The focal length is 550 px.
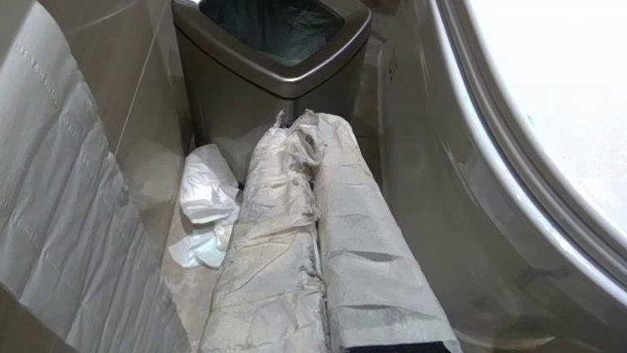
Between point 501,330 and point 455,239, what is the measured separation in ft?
0.455

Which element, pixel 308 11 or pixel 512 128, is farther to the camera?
pixel 308 11

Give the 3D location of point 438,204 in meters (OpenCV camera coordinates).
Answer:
(0.124, 0.028, 0.564)

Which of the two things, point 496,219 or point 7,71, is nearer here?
point 7,71

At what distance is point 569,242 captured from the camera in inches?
14.94

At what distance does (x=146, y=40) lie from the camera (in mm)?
631

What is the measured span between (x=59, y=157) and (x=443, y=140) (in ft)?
1.131

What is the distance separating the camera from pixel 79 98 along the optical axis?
237 mm

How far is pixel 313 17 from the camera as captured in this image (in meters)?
0.727

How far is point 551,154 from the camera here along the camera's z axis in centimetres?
38.3

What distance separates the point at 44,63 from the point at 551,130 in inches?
13.03

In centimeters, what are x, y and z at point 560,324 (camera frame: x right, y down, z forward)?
(20.0, 12.2, 46.5)

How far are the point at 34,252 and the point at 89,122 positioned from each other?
69mm

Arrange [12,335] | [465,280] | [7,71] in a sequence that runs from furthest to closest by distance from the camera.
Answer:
[465,280], [12,335], [7,71]

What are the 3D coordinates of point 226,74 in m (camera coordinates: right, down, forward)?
(-0.110, -0.128, 0.662)

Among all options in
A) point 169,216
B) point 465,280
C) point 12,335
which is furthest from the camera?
point 169,216

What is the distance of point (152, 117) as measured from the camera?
683 mm

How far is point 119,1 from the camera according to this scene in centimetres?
51.8

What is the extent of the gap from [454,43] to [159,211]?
472mm

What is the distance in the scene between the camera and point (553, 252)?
0.387 meters

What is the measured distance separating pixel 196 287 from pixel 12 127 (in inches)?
24.65

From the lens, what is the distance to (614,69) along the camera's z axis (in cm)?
42.5

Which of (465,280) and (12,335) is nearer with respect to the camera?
(12,335)
